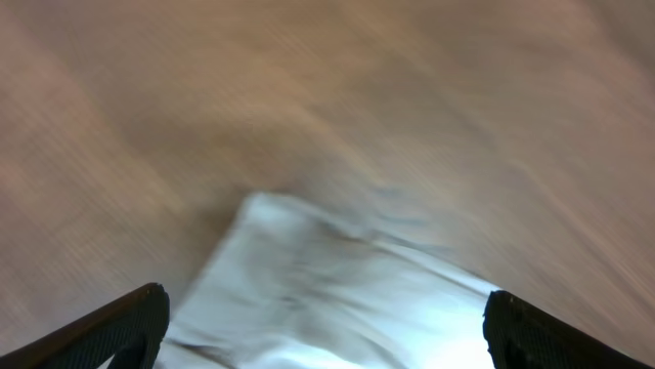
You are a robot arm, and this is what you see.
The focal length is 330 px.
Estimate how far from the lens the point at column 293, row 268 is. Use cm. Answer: The distance between the lens and the point at column 293, row 268 is 24.5cm.
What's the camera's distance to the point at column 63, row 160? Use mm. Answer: The z-distance from the camera to the point at column 63, row 160 is 233mm.
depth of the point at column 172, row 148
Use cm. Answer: The camera sees the point at column 172, row 148 at a depth of 24.3cm.
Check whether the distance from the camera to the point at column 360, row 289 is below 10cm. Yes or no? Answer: No
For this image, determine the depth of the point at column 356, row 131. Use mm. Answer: Measured from the camera, the point at column 356, row 131 is 264mm away.
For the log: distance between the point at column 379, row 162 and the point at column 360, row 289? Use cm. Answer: The 3D distance between the point at column 379, row 162 and the point at column 360, row 289 comes to 9.8cm.
